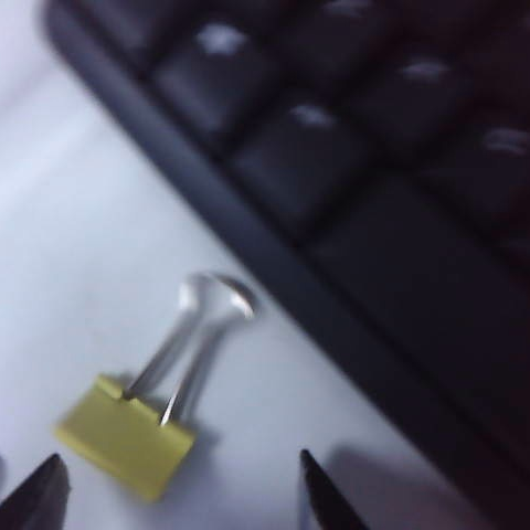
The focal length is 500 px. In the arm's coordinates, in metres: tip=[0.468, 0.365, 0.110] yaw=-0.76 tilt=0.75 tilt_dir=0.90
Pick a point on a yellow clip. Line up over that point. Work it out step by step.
Yellow clip: at (129, 436)
Going straight down, the gripper lands at: (196, 447)
Gap right in the picture ≈ -0.014 m
Gap up in the picture ≈ 0.002 m
Picture right, in the arm's axes = (cos(yaw), sin(yaw)) = (cos(-0.76), sin(-0.76)) = (0.725, -0.689)
Picture up, in the arm's axes = (-sin(yaw), cos(yaw)) = (0.689, 0.725)
Move = gap right · picture right + gap up · picture up = -0.014 · (0.725, -0.689) + 0.002 · (0.689, 0.725) = (-0.009, 0.011) m
Target = tip + move = (0.468, 0.365) + (-0.009, 0.011) = (0.459, 0.376) m
Length of the move = √((-0.009)² + 0.011²) = 0.014 m
Lined up before moving (within 0.02 m)? 0.014 < 0.02, so yes
